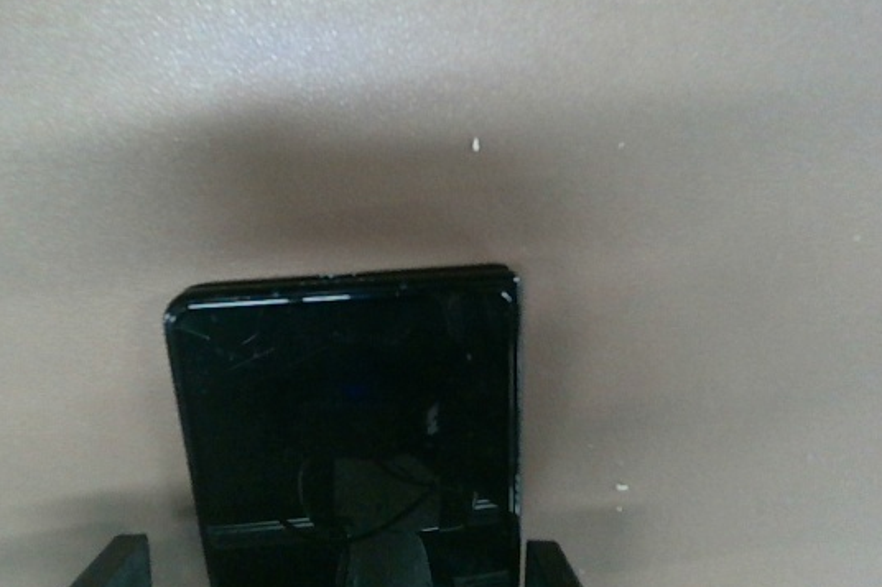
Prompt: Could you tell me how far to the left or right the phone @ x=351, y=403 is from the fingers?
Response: right: 3 millimetres

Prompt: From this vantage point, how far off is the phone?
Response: 130 millimetres

